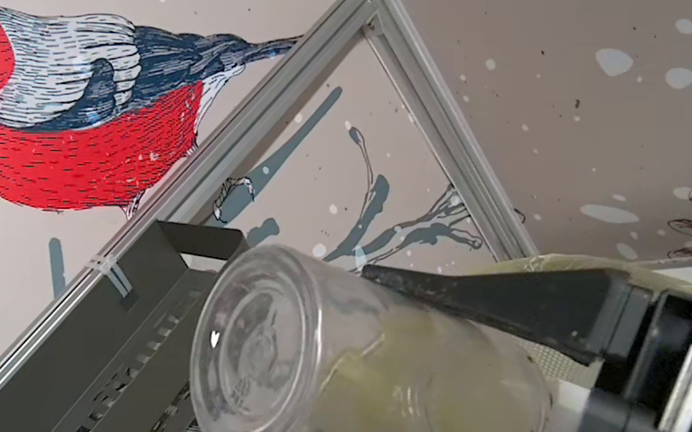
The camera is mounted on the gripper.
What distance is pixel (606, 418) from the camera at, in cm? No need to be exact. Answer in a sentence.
The range from the camera to pixel (606, 418) is 14 cm.
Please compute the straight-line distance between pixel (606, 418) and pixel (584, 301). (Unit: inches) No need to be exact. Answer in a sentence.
The distance from pixel (606, 418) to pixel (584, 301) is 1 in.
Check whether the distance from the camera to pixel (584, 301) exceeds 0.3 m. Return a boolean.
false
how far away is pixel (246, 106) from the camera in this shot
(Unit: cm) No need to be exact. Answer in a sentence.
Pixel (246, 106) is at a depth of 61 cm.
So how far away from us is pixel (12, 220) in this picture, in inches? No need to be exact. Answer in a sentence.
Pixel (12, 220) lies at roughly 19 in from the camera.
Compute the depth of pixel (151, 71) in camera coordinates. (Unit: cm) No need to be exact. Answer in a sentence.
In this image, the depth of pixel (151, 71) is roughly 59 cm.
